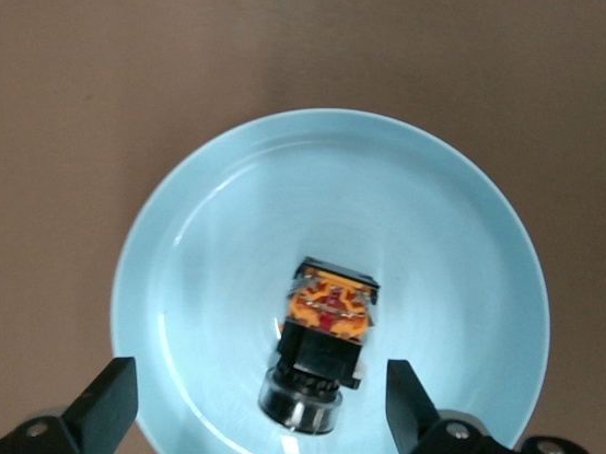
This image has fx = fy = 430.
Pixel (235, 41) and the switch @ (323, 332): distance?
About 13.8 centimeters, straight-line.

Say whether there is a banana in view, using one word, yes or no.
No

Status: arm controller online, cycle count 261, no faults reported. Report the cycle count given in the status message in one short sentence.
The cycle count is 261.

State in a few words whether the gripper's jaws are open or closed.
Open, spread apart

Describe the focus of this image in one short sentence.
The image is slightly soft and blurry.

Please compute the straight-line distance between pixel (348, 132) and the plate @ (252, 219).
About 5.8 centimeters apart.

